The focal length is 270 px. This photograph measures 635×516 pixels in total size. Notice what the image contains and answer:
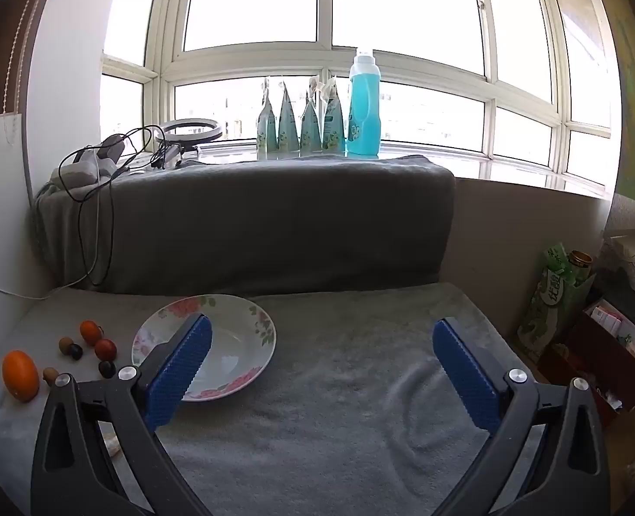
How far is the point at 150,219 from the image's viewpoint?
359 millimetres

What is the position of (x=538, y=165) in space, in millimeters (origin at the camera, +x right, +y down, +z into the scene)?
(1367, -545, 1152)

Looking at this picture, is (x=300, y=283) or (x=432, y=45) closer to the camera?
(x=300, y=283)

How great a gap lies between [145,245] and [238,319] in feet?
0.685

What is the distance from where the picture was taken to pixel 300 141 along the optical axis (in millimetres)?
714

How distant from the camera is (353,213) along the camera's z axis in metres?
0.392

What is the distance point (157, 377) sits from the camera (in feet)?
0.222

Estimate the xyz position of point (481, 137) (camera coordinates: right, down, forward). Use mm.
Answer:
(872, -626, 1113)

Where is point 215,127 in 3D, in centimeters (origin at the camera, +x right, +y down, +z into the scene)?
(-36.5, -45.8, 82.0)

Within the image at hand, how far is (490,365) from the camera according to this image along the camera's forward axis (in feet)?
0.230

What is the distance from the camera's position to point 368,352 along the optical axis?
0.308 meters

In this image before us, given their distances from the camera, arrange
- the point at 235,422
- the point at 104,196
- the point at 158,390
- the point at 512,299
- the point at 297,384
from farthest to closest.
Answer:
the point at 512,299 → the point at 104,196 → the point at 297,384 → the point at 235,422 → the point at 158,390

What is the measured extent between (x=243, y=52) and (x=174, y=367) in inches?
45.56

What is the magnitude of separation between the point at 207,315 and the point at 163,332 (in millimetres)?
68

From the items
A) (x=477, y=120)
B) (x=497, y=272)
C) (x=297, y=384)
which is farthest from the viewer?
(x=477, y=120)

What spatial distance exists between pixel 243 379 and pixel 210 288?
22.4 cm

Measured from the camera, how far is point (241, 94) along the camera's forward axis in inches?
37.43

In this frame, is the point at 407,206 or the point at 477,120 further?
the point at 477,120

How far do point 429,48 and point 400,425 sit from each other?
141.6cm

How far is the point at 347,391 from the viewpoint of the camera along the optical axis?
0.256m

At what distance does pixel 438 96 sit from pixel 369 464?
1.379 m

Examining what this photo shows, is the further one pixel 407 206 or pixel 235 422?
pixel 407 206

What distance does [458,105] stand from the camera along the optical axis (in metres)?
1.039
